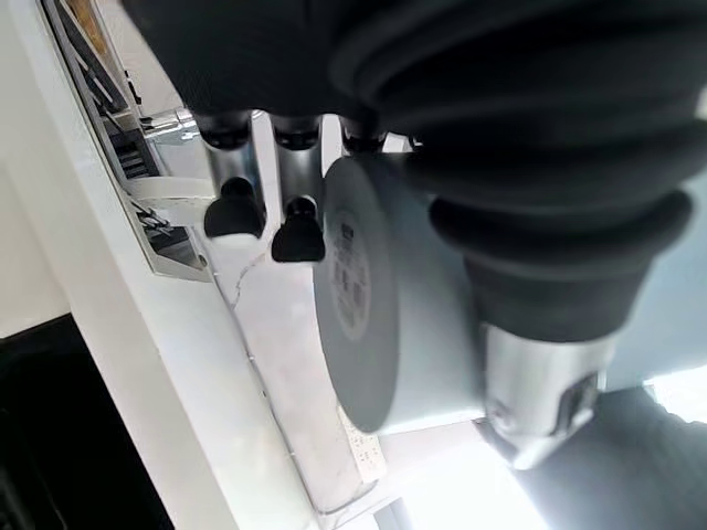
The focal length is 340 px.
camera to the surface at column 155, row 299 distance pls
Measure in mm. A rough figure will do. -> 292 mm
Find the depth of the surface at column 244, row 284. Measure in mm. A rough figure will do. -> 789 mm
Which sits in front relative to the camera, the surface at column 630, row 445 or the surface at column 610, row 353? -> The surface at column 610, row 353
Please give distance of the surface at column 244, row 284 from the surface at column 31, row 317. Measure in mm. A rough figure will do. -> 548 mm
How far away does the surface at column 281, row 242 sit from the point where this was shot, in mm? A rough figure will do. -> 117 mm
